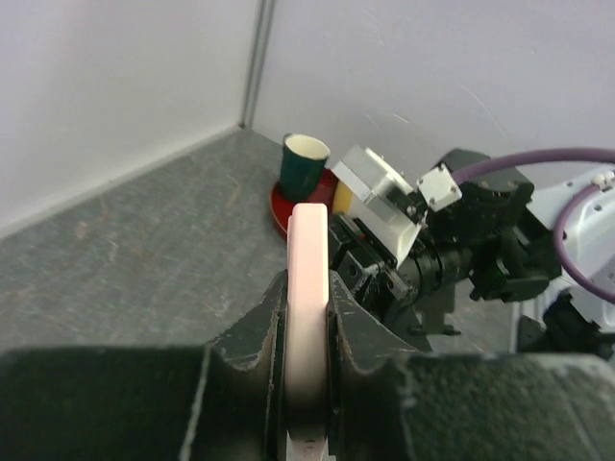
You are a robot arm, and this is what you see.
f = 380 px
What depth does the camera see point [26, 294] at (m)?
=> about 0.457 m
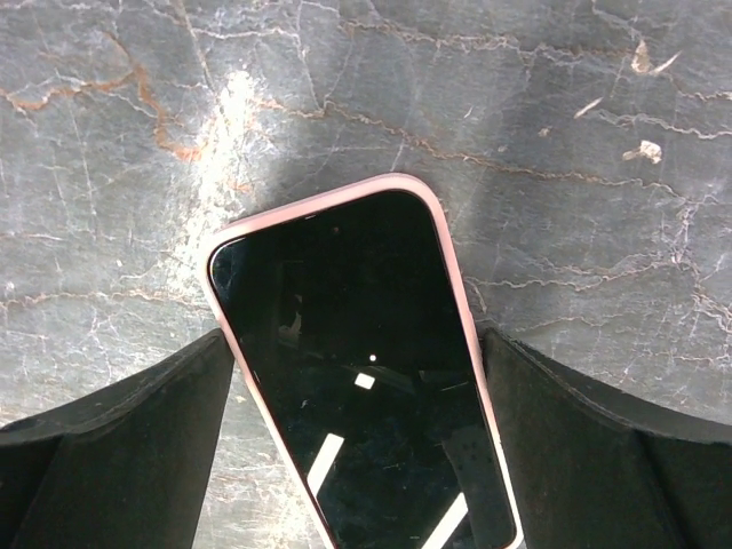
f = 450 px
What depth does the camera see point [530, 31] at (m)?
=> about 0.119 m
